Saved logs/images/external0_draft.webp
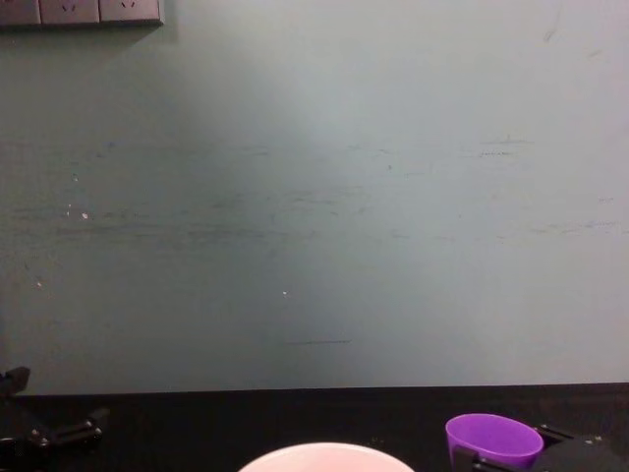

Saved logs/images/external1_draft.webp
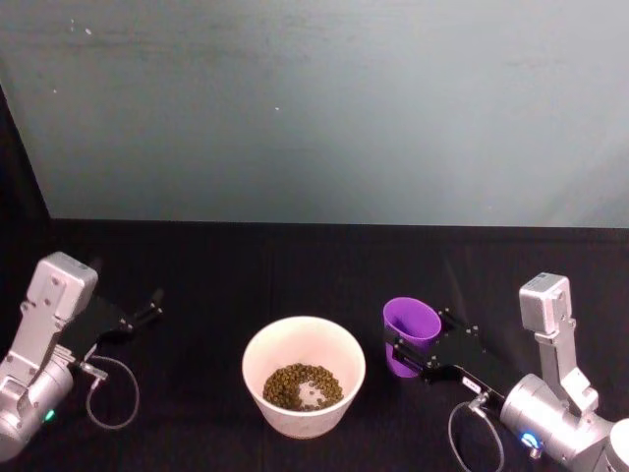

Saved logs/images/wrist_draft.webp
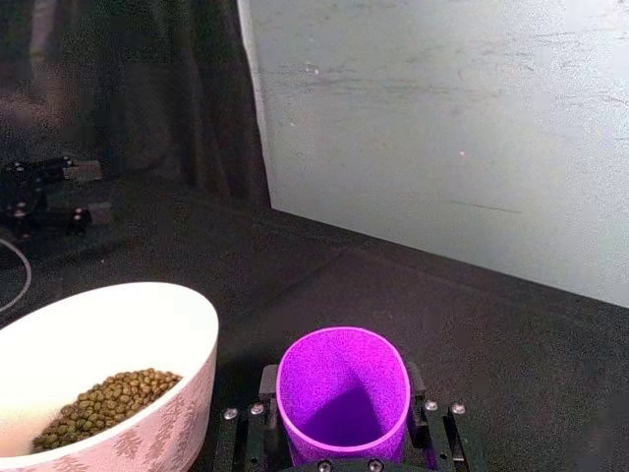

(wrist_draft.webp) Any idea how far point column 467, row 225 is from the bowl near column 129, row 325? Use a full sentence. The Euclidean distance from point column 467, row 225 to the bowl near column 129, row 325 measures 60.9cm.
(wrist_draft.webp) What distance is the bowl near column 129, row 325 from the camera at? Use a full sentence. From the look of it, the bowl near column 129, row 325 is 26.3cm from the camera.
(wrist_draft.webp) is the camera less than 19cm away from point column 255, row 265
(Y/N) N
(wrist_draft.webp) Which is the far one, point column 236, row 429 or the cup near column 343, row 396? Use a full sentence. Checking point column 236, row 429 against the cup near column 343, row 396, the farther from the camera turns out to be the cup near column 343, row 396.
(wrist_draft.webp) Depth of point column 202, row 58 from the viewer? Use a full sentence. Seen from the camera, point column 202, row 58 lies at a depth of 84.1cm.
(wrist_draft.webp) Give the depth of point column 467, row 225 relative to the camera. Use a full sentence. The distance from the camera to point column 467, row 225 is 70.9cm.
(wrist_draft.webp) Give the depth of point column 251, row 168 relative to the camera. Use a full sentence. The z-distance from the camera to point column 251, row 168 is 95.2cm.
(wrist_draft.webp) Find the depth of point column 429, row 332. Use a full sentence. From where the picture was taken, point column 429, row 332 is about 31.7cm away.
